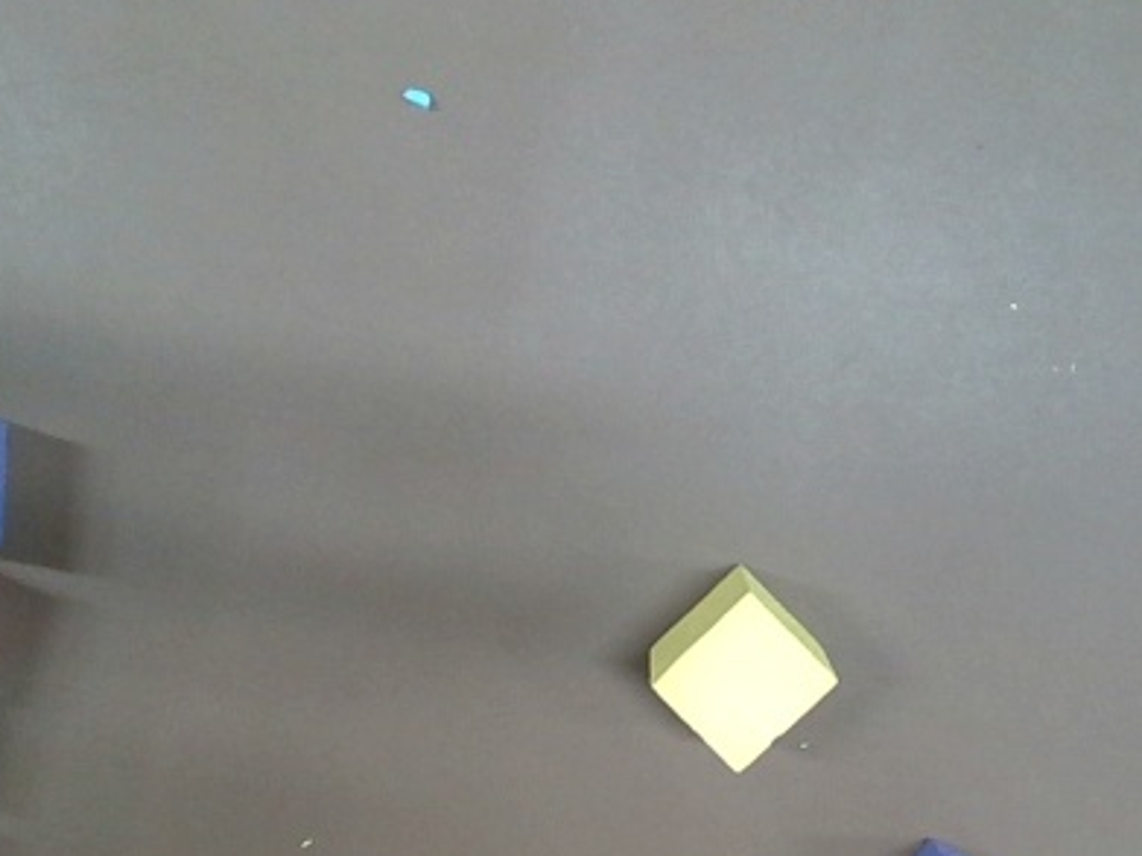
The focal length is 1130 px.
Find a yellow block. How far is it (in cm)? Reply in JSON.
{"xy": [737, 667], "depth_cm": 50.2}
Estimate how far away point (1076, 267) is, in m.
0.525
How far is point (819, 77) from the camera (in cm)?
50.7
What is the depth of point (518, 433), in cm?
53.8
